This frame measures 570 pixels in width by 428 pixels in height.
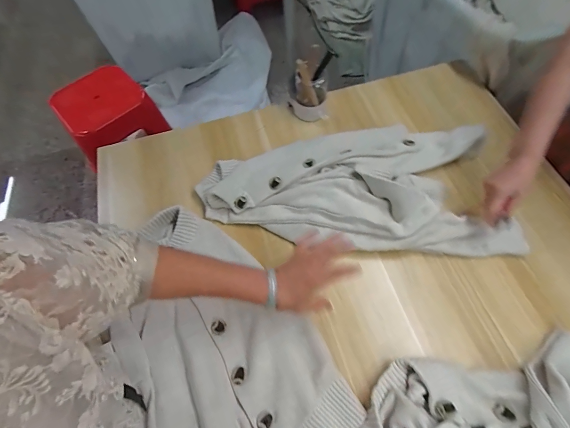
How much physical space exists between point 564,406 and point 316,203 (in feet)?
1.580

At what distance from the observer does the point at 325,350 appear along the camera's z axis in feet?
1.712

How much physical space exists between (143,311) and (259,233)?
255mm

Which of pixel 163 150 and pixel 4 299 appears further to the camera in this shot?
pixel 163 150

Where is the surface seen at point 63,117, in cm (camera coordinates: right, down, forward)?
(-83.6, -36.5, 118.8)

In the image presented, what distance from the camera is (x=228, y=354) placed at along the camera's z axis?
523 millimetres

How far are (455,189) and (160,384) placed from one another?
670 millimetres

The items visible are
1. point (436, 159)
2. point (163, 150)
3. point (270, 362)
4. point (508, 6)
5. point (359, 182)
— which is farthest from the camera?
point (508, 6)

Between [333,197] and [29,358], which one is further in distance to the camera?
[333,197]

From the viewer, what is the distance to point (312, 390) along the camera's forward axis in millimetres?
503

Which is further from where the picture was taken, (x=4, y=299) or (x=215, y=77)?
(x=215, y=77)

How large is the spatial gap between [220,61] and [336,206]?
1.623 meters

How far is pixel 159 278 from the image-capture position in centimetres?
39.7

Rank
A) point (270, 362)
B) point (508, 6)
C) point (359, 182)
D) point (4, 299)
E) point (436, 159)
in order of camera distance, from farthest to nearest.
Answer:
point (508, 6), point (436, 159), point (359, 182), point (270, 362), point (4, 299)

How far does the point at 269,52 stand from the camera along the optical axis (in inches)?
76.75

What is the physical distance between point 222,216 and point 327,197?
223 millimetres

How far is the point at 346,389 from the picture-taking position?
0.500 metres

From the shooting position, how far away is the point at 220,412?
1.598 feet

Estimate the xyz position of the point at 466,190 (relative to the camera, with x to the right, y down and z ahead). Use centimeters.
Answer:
(38.5, -5.1, 66.8)

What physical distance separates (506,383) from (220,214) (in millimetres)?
580

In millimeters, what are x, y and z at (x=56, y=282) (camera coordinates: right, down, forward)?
(-152, 45, 210)

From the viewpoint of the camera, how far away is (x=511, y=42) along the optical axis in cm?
70.4

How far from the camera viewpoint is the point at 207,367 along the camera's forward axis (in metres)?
0.509
